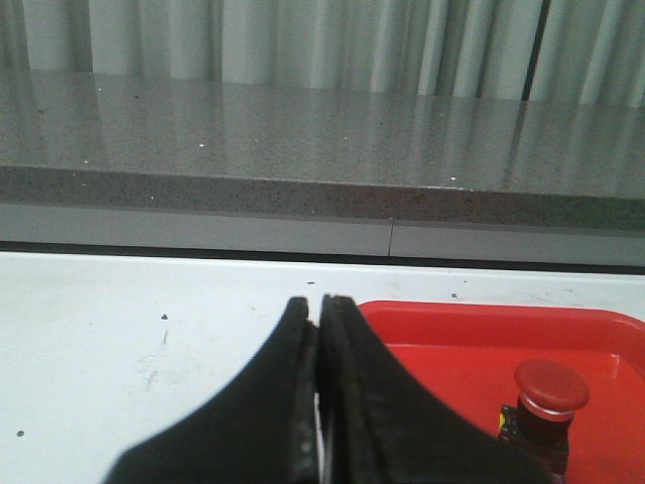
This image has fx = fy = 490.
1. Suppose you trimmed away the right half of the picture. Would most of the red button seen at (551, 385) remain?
No
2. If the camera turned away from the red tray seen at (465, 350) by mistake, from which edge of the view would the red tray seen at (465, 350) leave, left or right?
Right
